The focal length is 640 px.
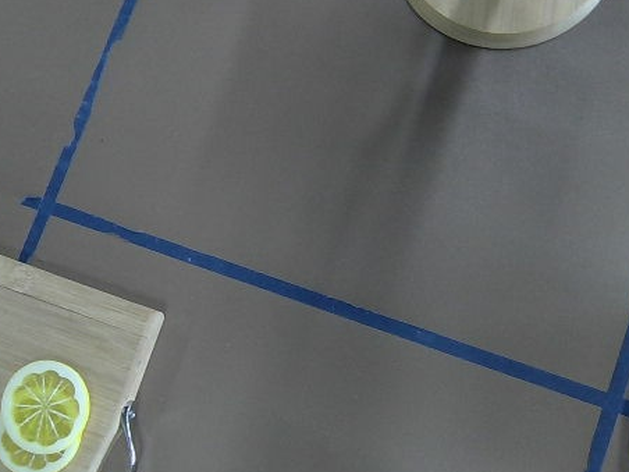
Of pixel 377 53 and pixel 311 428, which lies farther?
pixel 377 53

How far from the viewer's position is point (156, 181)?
45.2 centimetres

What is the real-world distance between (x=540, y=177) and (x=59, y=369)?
13.32 inches

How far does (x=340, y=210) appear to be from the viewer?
0.435 meters

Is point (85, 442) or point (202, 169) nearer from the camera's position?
point (85, 442)

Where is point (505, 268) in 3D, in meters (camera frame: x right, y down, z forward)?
(0.124, 0.021, 0.416)

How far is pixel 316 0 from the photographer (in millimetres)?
466

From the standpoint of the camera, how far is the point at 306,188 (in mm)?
440

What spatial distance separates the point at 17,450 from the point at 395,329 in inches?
10.13

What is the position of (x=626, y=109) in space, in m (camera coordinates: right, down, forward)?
(0.206, -0.083, 0.428)

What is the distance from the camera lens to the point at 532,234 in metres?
0.419

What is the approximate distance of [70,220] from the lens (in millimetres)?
453

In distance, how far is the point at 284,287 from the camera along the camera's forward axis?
429 millimetres

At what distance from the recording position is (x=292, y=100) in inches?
17.85

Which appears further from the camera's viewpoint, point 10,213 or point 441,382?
point 10,213

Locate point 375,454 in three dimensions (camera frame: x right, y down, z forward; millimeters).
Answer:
(38, 139, 403)

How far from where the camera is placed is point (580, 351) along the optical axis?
0.402 m

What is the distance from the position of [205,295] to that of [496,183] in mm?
208

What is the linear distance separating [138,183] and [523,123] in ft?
0.874

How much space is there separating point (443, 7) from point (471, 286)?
189 mm

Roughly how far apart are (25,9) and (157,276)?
23.0 cm
